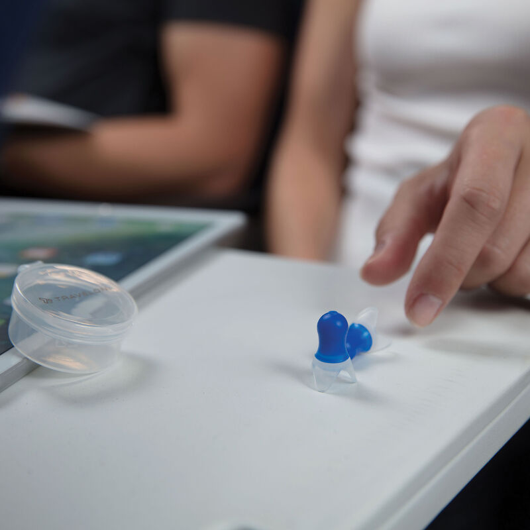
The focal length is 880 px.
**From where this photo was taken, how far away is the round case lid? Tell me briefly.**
Looks like 10.8 in.

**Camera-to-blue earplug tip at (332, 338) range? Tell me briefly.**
Estimated at 10.1 in.

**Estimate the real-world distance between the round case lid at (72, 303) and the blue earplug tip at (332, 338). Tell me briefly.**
Around 3.2 in, point to point.

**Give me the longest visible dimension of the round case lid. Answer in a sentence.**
It comes to about 1.5 in.

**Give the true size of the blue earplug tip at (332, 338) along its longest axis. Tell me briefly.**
Best guess, 0.6 in.

